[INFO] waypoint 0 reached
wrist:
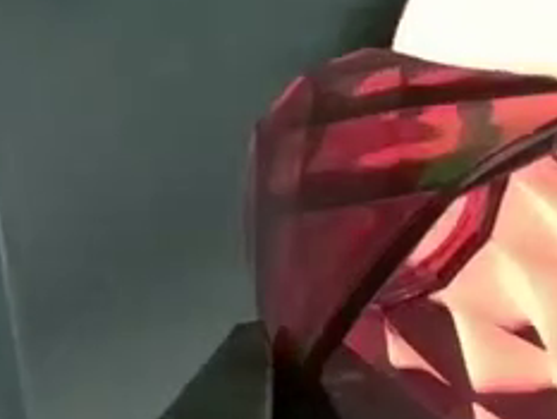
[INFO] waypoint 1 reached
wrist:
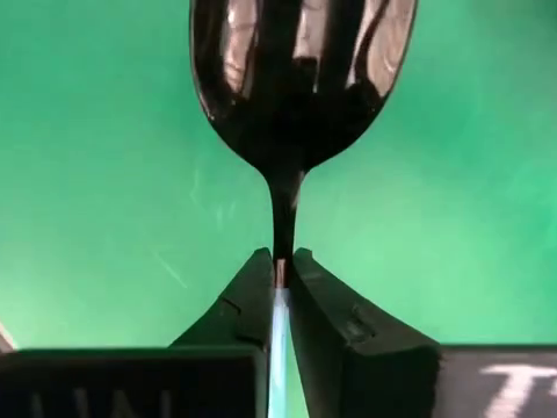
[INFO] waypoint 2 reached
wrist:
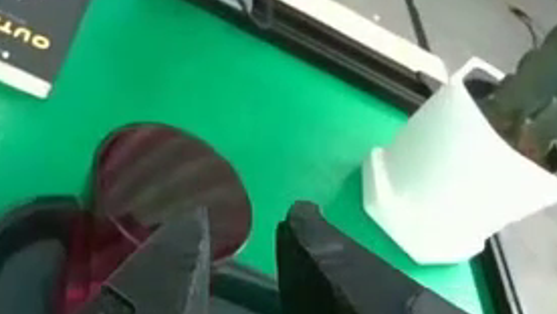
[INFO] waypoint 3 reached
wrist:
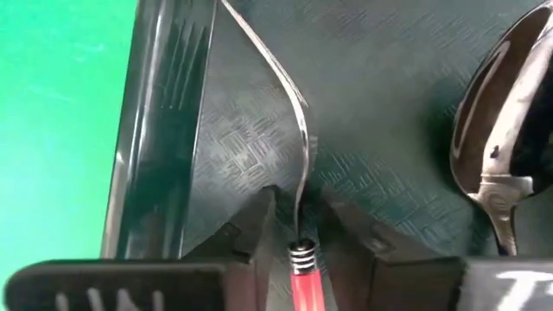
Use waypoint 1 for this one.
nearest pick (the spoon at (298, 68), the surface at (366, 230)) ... the spoon at (298, 68)
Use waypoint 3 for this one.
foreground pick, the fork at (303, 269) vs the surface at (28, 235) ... the fork at (303, 269)
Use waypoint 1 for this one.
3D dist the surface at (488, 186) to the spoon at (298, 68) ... 10.5 centimeters
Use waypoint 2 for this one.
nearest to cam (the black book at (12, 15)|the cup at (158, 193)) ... the cup
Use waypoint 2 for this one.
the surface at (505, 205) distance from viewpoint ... 57.2 centimeters
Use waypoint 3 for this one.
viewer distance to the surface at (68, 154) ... 12.9 centimeters
